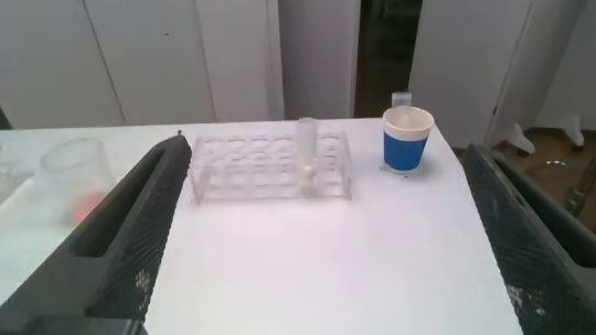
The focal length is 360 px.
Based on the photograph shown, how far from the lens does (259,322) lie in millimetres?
391

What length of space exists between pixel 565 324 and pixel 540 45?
1.822m

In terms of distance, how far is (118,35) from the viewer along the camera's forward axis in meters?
1.332

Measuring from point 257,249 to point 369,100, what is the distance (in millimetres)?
1935

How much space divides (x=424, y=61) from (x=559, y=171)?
2.634 ft

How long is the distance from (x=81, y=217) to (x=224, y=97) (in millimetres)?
973

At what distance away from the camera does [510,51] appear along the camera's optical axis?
144.2 centimetres

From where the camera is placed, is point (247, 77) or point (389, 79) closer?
point (247, 77)

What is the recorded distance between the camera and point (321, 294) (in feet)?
1.363

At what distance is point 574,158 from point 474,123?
0.530 m

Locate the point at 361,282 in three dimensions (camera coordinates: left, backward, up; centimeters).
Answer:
(-7.5, -42.6, -13.7)

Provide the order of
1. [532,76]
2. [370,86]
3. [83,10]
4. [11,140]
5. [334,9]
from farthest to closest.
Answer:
[370,86] → [532,76] → [83,10] → [334,9] → [11,140]

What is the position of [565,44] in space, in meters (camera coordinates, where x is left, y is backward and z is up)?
(-1.238, -1.645, 0.569)

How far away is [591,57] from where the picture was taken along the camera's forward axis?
1.651 metres

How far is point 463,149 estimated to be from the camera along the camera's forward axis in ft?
5.799

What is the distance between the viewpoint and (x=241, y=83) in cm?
128.3

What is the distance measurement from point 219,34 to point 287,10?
25.8 cm

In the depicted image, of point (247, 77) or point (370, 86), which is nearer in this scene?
point (247, 77)

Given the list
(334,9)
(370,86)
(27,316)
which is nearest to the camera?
(27,316)

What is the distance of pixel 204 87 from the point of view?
145.8 cm

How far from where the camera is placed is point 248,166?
561mm

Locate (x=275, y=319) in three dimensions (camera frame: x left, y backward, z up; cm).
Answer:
(2.5, -39.4, -16.7)

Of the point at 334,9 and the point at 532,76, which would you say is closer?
the point at 334,9
